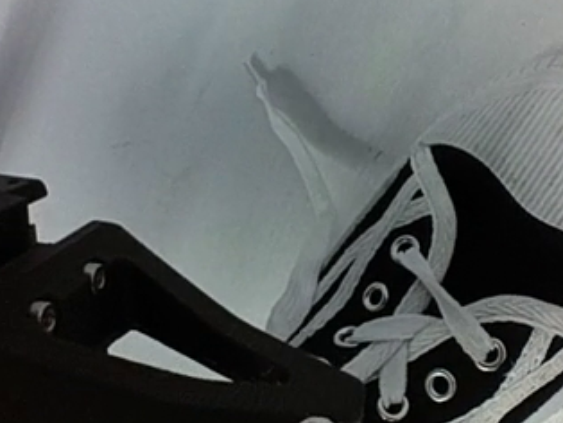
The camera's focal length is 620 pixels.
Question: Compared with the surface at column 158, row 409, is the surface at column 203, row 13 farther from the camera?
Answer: yes

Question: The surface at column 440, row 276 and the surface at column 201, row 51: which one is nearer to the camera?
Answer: the surface at column 440, row 276

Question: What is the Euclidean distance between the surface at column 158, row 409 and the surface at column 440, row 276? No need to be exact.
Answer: 89 millimetres

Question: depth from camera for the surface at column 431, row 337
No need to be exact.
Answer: 157 millimetres

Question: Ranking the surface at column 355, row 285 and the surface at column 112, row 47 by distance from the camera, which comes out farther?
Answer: the surface at column 112, row 47

